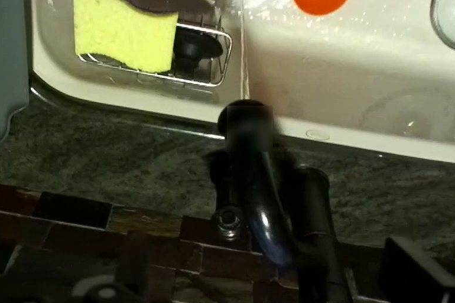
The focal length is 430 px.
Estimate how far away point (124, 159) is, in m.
0.55
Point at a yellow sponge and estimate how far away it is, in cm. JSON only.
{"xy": [126, 33], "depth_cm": 49.2}
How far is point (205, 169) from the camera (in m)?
0.55
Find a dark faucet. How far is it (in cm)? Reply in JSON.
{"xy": [265, 193], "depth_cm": 24.4}
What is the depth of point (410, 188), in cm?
54.3
